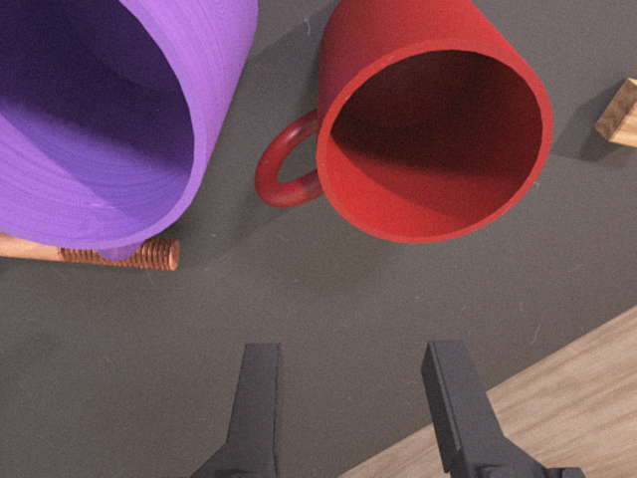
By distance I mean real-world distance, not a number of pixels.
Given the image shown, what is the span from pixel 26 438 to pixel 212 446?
7.75 inches

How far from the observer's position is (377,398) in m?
0.417

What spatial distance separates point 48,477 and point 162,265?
45.3 cm

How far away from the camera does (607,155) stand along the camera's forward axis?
246mm

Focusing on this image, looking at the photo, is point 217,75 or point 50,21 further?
point 50,21

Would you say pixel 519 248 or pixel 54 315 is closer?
pixel 519 248

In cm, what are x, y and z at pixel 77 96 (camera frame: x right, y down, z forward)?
(-10.0, -5.9, 18.7)

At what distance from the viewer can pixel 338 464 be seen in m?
0.513

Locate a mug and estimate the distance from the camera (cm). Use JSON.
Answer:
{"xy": [416, 122], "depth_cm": 23.0}

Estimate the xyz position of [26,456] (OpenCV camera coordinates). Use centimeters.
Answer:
(-33.0, 24.6, 51.1)

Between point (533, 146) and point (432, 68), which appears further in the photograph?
point (432, 68)

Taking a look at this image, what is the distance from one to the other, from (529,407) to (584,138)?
51.6cm

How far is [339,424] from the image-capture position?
451 millimetres

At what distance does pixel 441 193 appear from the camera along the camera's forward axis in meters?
0.183

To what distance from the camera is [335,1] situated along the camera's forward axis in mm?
197

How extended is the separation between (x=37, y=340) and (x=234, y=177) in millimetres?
238

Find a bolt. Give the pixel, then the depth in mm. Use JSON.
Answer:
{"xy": [143, 257], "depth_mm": 270}

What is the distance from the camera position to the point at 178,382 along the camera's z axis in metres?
0.404

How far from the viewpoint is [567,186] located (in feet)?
0.850
